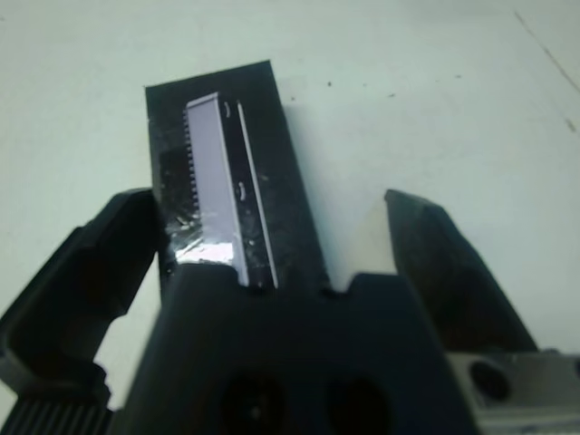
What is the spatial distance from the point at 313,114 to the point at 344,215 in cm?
5.2

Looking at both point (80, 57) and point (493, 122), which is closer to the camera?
point (493, 122)

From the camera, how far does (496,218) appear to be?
0.106 meters

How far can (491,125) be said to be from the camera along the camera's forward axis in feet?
0.385

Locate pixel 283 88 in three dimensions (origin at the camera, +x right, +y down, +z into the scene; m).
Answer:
(0.005, -0.066, 0.134)

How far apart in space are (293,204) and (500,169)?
9.2 cm

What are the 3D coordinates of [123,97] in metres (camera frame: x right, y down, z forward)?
(-0.081, -0.066, 0.144)

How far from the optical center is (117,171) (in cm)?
13.1

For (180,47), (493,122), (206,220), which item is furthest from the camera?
(180,47)

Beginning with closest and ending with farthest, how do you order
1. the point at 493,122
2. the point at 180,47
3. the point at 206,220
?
1. the point at 206,220
2. the point at 493,122
3. the point at 180,47

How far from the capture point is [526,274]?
0.325 feet

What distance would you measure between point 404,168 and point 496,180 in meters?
0.037

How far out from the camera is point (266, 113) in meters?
0.106

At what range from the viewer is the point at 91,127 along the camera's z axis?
5.53 inches

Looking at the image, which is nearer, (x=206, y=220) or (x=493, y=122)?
(x=206, y=220)

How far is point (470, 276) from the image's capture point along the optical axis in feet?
0.216

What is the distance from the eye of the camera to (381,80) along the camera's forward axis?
5.12 inches

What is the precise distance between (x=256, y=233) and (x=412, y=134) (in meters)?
0.086

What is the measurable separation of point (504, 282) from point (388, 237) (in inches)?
1.73

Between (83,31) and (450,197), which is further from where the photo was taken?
(83,31)

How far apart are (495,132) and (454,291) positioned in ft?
0.293

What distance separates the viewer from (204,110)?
10.9 cm

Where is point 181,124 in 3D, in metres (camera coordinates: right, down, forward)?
(-0.037, -0.038, 0.108)
